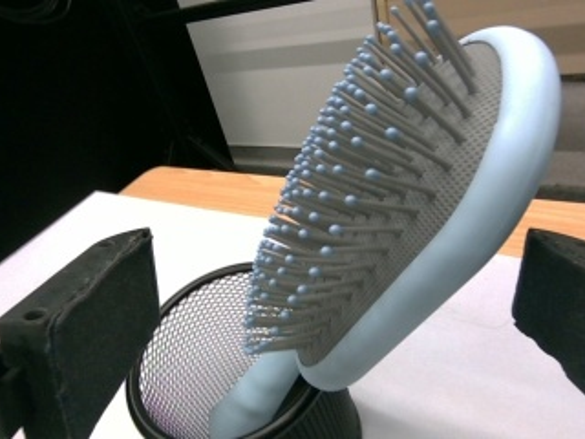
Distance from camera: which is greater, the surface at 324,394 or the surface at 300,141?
surface at 300,141
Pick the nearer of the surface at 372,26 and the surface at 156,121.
surface at 372,26
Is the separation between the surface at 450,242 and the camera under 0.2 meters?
yes
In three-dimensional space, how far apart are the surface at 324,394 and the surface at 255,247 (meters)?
0.224
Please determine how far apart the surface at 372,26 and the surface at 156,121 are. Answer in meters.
0.807
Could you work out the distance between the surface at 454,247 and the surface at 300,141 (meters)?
1.563
